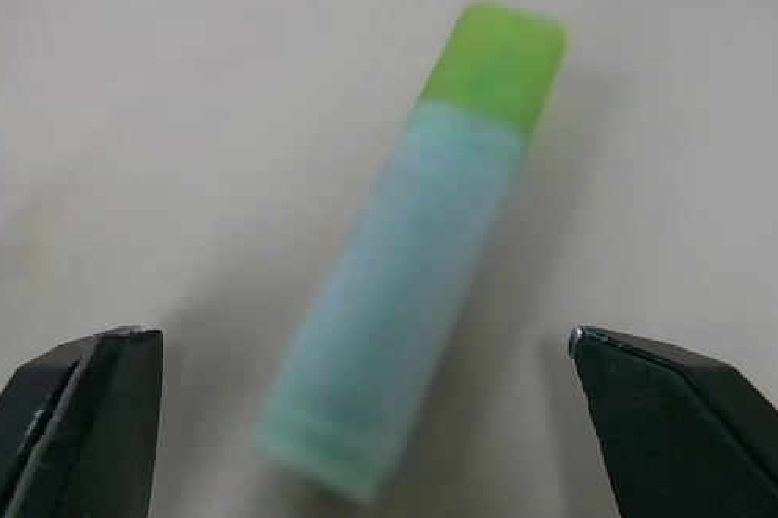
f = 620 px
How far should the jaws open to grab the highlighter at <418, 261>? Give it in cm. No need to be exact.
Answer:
Probably around 2 cm.
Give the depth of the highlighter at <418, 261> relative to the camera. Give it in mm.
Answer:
The camera is 108 mm from the highlighter at <418, 261>.
